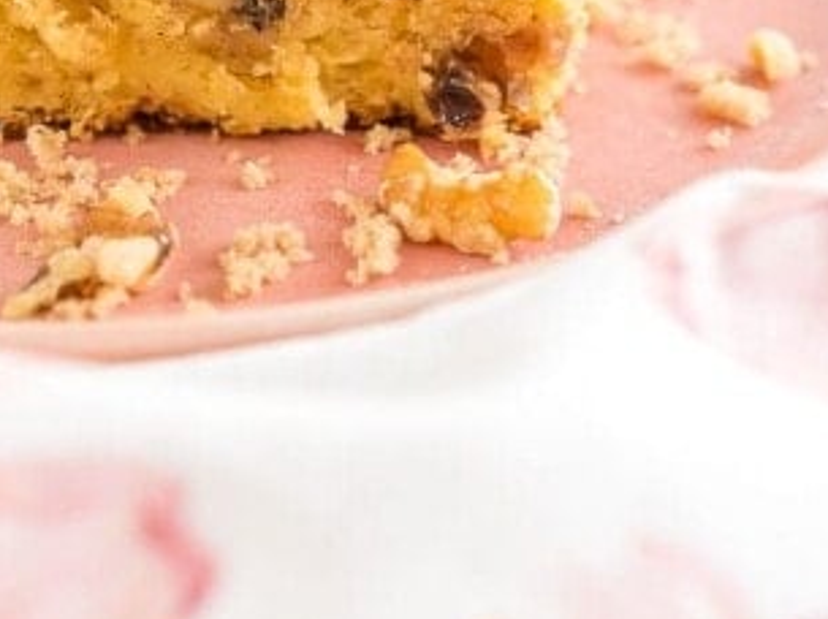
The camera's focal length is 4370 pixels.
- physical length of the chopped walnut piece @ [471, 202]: 16 millimeters.
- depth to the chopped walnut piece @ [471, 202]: 390 millimeters.
